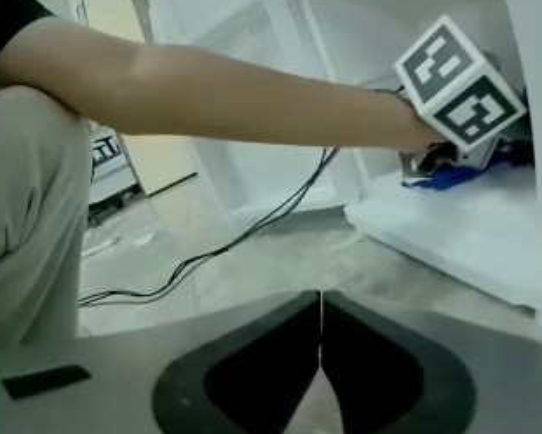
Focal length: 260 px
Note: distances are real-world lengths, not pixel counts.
So how far is the spot at pixel (255, 168) from the spot at pixel (325, 241)? No need to be exact. Spell it out. -> Nineteen centimetres
How far away does the spot at pixel (325, 241) sit from the point where this was shot? No need to be exact. Spell it out. -> Forty-three centimetres
For this image, is the spot at pixel (216, 162) less than 32 centimetres away from the camera? (yes/no) -> No
Depth reading at the spot at pixel (246, 155)? No need to be exact. Spell it out. -> Forty-nine centimetres
distance camera the spot at pixel (223, 68)
No need to be exact. Spell it out. -> Twenty centimetres
Which is closer to where the photo was taken from, the spot at pixel (255, 168) or the spot at pixel (511, 6)? -> The spot at pixel (511, 6)
Looking at this photo, what's the depth of the spot at pixel (453, 173)? No need to be exact. Spell it out. -> Twenty-six centimetres
